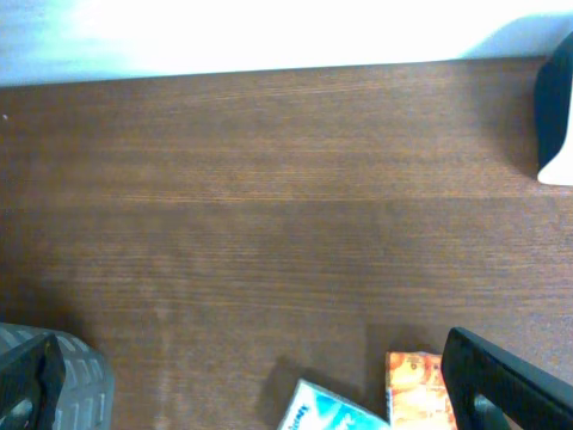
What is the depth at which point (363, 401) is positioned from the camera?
0.327 meters

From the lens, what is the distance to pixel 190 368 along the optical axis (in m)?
0.339

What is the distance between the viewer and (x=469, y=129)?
0.392 meters

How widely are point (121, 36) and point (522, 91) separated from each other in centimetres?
40.2

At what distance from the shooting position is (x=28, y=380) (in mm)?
78

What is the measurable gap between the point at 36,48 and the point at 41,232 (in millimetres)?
193

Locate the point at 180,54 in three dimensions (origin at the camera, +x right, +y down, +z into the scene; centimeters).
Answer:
(-11.1, -16.8, 39.8)

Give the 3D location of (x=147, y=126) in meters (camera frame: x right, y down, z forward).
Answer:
(-0.151, -0.096, 0.409)

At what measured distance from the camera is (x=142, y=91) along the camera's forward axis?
0.421 m

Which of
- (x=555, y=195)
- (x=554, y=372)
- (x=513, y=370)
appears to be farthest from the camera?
(x=555, y=195)

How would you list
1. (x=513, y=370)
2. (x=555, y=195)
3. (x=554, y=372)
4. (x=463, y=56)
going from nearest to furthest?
(x=513, y=370), (x=554, y=372), (x=555, y=195), (x=463, y=56)

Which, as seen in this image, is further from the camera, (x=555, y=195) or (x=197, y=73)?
(x=197, y=73)

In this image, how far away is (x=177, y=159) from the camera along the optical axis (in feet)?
1.299

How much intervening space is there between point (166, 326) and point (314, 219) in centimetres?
17.1

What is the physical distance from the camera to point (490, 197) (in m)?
0.372

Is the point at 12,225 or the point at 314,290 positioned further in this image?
the point at 12,225

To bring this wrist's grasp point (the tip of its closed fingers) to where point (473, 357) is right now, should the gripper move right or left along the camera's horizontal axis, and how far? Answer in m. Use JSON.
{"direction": "right", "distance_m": 0.048}

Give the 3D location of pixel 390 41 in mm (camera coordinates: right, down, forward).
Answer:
(101, -169, 385)

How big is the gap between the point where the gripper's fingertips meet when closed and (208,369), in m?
0.271

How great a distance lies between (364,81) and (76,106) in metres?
0.318

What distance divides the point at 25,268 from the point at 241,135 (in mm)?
258

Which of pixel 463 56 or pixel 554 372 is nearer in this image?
pixel 554 372

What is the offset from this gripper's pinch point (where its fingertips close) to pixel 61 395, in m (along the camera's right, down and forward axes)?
(-0.139, 0.085, 0.146)

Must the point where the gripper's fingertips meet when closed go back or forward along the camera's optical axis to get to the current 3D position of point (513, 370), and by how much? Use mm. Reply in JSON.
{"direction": "back", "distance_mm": 20}

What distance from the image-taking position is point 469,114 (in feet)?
1.301

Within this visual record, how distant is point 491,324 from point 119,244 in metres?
0.346

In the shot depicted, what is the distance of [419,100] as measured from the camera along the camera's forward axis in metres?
0.403
